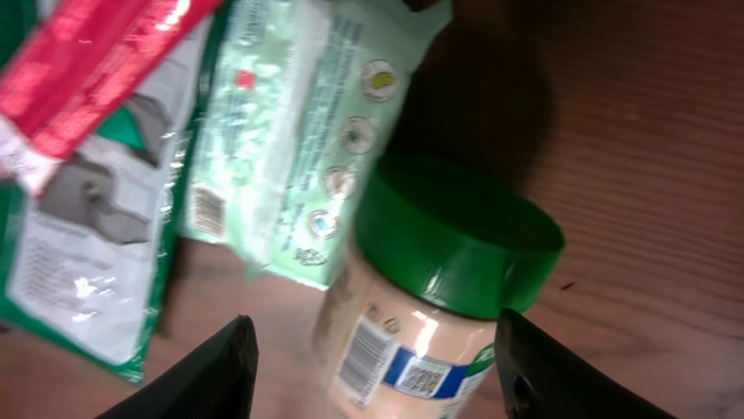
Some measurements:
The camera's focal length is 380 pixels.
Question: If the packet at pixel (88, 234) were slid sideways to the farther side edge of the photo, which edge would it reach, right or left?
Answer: Right

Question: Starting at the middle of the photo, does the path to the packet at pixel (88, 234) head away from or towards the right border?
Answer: Away from

